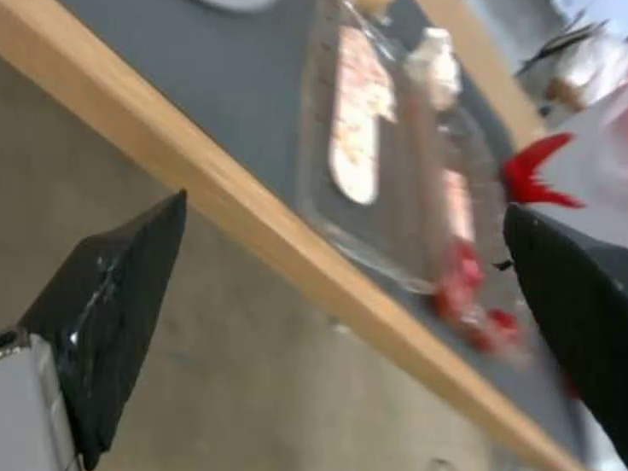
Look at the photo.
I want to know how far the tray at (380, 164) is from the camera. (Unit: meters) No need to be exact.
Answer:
0.29 m
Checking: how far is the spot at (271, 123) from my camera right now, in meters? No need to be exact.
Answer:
0.23 m
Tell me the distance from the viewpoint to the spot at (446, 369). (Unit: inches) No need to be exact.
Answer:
11 in
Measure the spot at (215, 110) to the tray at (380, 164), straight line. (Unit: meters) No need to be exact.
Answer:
0.13 m
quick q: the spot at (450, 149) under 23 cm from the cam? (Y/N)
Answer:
N
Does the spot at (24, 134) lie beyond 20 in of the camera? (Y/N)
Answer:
Y
